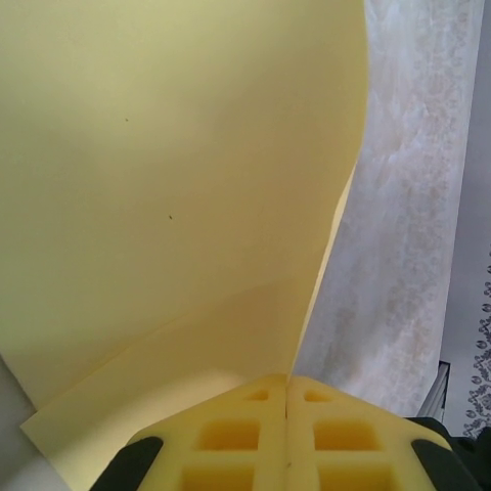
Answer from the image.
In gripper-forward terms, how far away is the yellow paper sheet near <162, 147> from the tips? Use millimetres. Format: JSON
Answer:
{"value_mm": 30}
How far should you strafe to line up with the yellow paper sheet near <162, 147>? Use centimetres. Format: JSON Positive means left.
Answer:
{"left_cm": 3.1}
